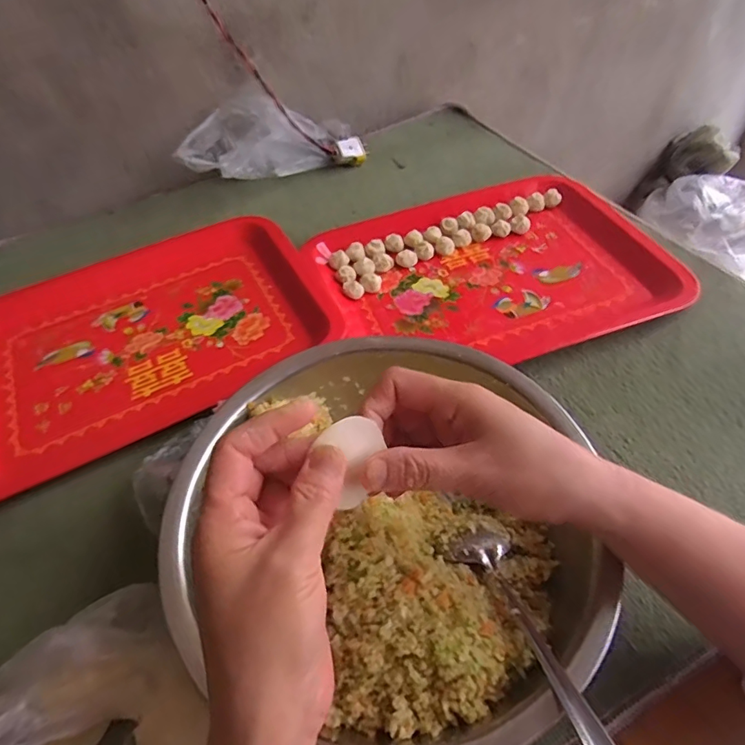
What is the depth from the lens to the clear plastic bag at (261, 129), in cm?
70.1
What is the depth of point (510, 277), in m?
0.541
